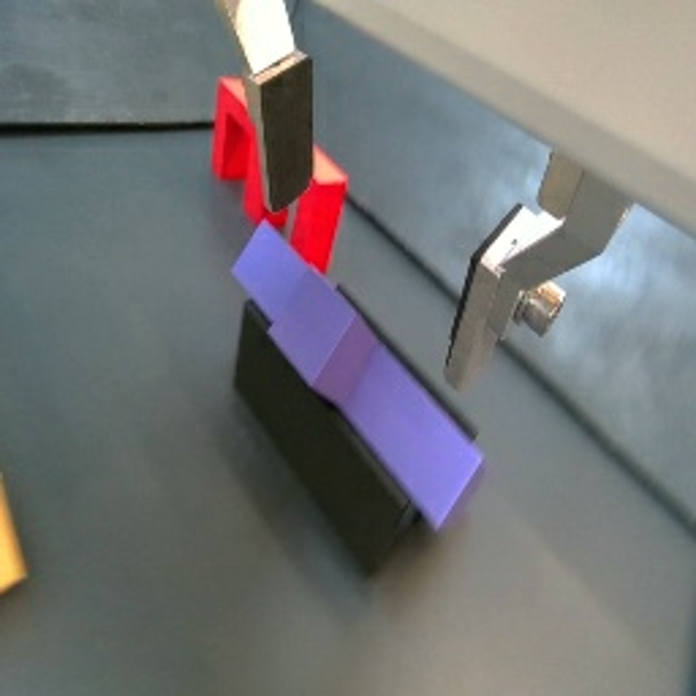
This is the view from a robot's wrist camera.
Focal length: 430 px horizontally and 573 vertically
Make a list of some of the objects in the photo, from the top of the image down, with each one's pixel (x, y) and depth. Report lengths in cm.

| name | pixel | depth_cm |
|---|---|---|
| red block | [235, 131] | 40.7 |
| red block | [314, 229] | 33.6 |
| purple block | [267, 270] | 23.8 |
| purple block | [322, 335] | 18.1 |
| purple block | [422, 447] | 19.0 |

